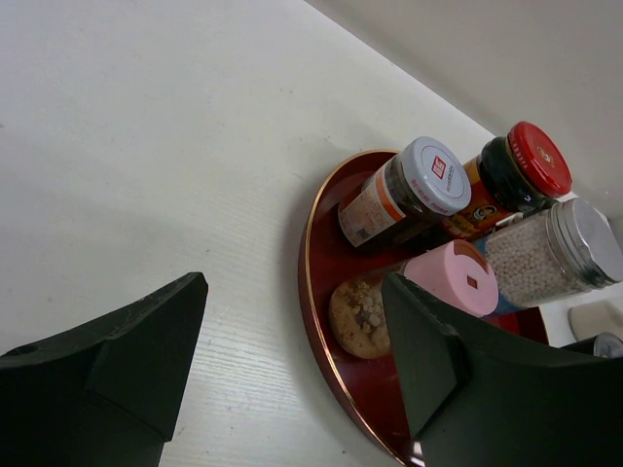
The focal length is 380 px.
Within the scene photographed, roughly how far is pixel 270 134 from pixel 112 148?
0.438ft

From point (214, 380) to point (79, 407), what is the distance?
0.169m

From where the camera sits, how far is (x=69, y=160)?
0.770ft

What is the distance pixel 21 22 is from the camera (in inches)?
10.07

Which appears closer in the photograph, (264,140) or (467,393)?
(467,393)

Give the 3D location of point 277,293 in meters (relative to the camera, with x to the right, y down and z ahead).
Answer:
(-0.019, 0.039, 0.276)

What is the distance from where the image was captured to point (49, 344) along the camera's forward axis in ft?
0.254

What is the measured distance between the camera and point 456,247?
22.0cm

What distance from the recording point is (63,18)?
0.899 feet

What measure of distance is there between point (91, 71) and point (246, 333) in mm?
216

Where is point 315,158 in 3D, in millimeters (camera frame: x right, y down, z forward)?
(11, -76, 357)

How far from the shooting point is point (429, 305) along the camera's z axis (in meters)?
0.105

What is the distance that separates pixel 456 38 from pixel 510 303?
0.413 meters

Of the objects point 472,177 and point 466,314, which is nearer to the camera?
point 466,314

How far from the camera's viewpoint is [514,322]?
0.414 meters

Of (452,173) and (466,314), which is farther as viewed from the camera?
(452,173)

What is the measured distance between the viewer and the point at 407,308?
11.6 cm

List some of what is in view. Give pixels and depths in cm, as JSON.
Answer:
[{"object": "pink shaker", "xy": [453, 277], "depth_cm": 20.8}]
